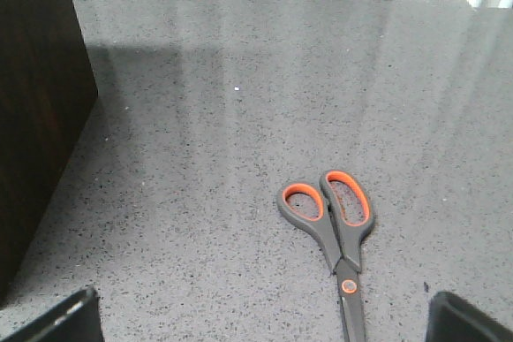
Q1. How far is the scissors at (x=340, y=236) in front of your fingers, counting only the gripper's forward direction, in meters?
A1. about 0.209 m

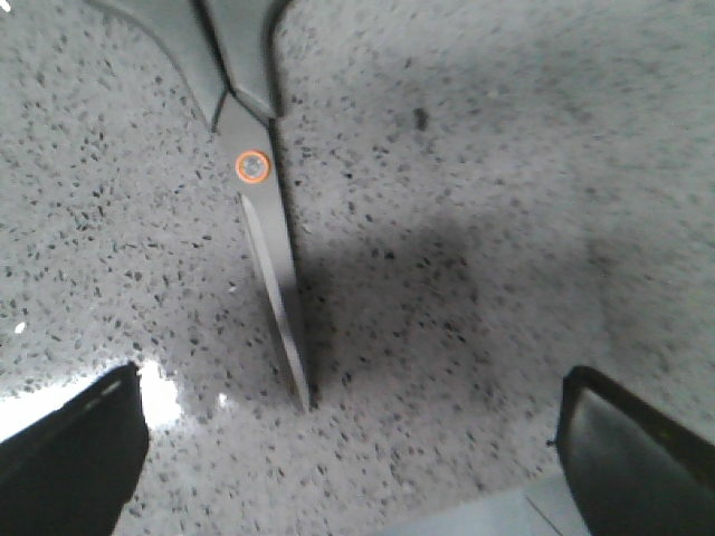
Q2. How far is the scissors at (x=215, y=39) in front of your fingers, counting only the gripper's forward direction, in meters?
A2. about 0.095 m

